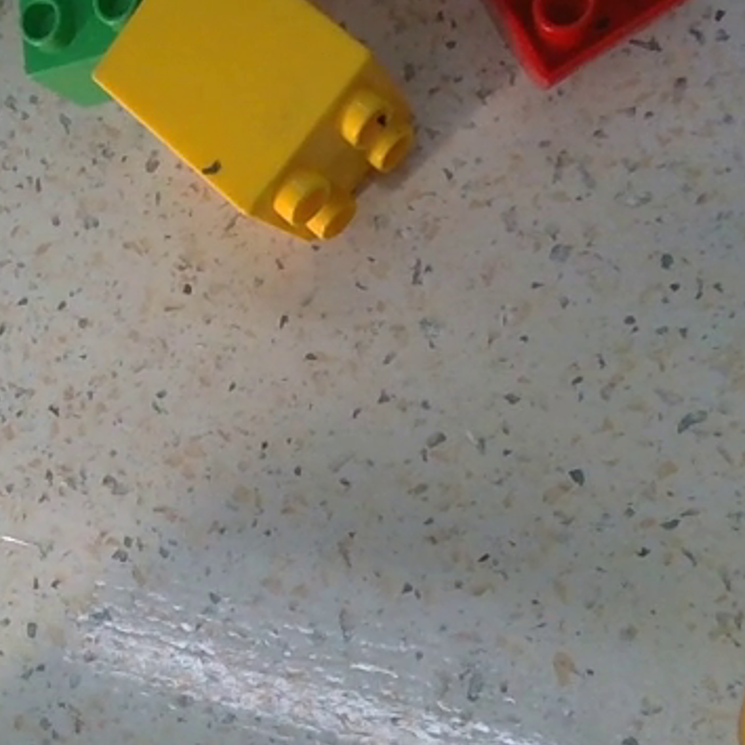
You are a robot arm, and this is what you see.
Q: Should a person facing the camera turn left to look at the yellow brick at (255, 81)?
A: no
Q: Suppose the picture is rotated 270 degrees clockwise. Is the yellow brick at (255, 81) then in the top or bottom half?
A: bottom
